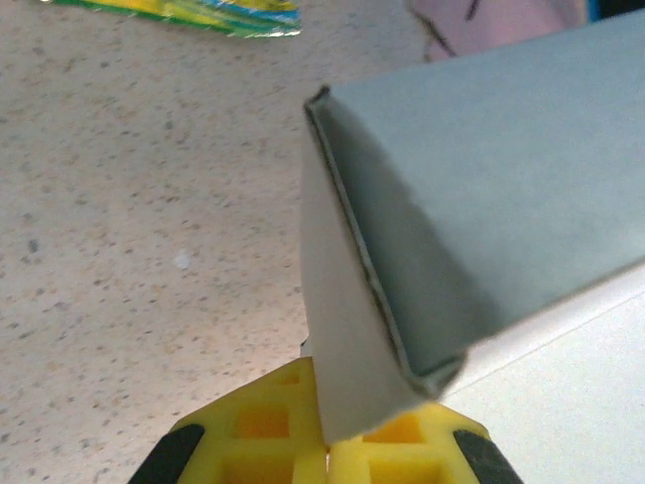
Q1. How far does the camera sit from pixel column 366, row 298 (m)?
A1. Estimated at 0.050 m.

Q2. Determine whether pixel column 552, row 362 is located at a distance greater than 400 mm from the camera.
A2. no

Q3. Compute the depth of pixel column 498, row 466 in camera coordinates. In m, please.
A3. About 0.054 m from the camera.

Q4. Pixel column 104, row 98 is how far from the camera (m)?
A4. Pixel column 104, row 98 sits about 0.186 m away.

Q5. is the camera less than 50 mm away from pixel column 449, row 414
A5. no

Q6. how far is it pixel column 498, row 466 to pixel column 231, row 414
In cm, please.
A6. Around 4.2 cm.

